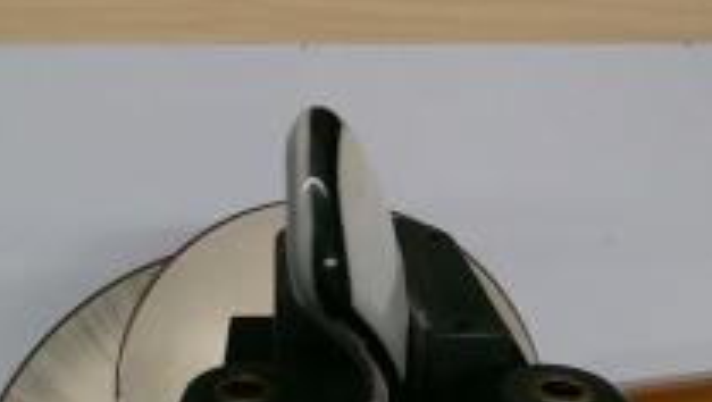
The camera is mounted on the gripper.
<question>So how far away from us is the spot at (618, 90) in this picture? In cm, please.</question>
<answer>36.5 centimeters</answer>
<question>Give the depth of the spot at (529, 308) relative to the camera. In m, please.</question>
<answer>0.295 meters</answer>
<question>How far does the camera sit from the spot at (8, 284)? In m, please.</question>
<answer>0.261 meters</answer>
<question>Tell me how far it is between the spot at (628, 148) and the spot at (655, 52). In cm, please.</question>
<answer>6.5 centimeters</answer>
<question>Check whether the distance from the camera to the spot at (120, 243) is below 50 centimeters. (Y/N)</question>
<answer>Y</answer>
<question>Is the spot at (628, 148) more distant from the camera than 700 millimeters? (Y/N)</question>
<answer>N</answer>
